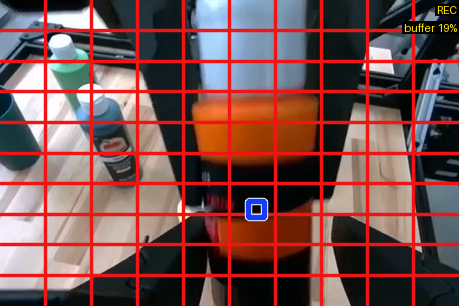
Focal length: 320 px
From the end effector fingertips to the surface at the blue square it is 3.4 cm.
